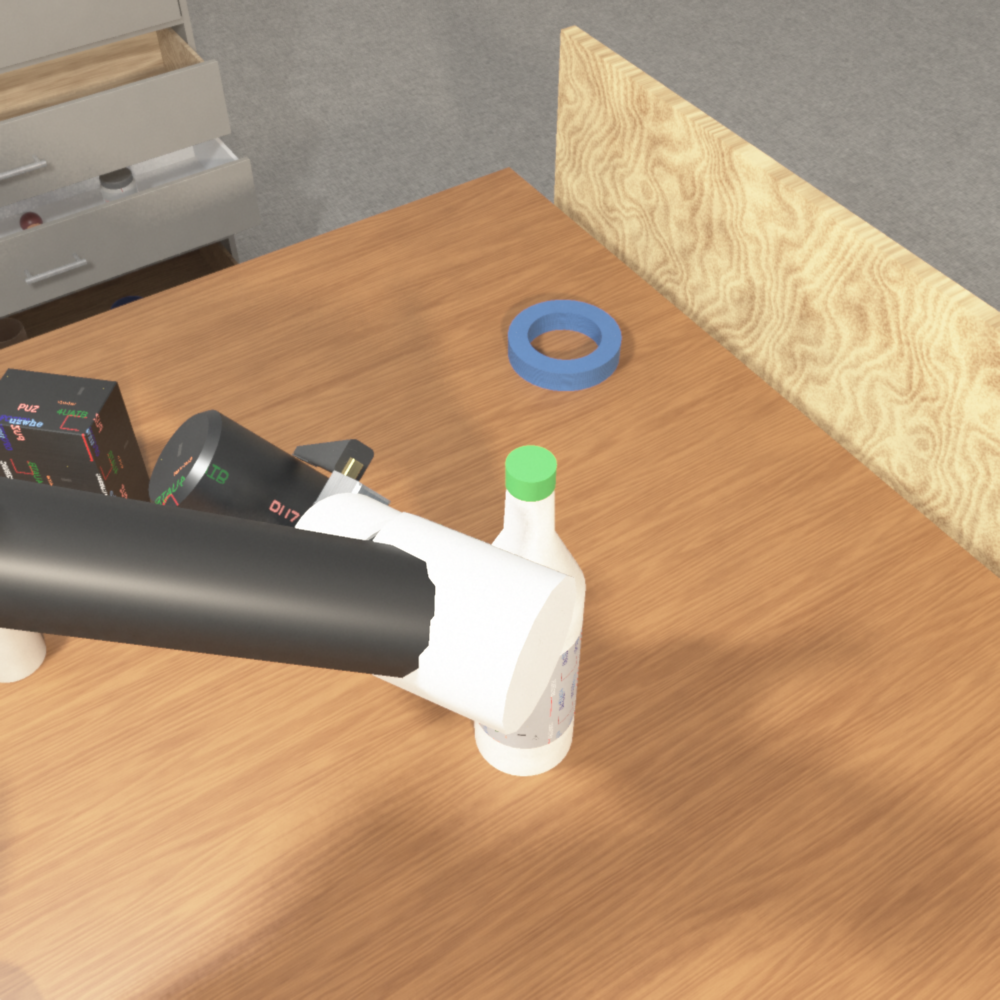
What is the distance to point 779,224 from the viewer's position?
1.175m

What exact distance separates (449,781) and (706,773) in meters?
0.194

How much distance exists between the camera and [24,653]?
0.918m

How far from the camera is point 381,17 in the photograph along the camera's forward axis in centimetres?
359.9

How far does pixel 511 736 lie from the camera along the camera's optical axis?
83.5 centimetres

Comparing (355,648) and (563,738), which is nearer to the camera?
(355,648)

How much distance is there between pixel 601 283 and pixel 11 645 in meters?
0.713

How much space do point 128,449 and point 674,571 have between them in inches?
18.73

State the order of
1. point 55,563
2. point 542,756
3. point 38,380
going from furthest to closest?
point 38,380
point 542,756
point 55,563

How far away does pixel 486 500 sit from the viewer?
41.85 inches

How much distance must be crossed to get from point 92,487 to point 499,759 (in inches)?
15.52

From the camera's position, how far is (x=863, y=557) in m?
1.017

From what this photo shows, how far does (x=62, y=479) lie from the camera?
937 mm

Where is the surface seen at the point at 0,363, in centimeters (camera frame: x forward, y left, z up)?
(119.0, 51.3, 14.0)

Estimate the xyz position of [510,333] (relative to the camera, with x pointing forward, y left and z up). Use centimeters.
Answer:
(118.4, -1.1, 17.0)

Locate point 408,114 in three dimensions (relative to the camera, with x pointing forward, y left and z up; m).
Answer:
(3.211, 0.254, 1.069)

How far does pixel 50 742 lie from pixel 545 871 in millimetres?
394

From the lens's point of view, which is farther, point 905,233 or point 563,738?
point 905,233

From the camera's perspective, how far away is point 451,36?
3516mm

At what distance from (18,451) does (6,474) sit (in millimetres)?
37

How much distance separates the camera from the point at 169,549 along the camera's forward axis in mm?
499

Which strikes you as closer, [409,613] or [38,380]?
[409,613]

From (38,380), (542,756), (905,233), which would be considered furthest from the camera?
(905,233)
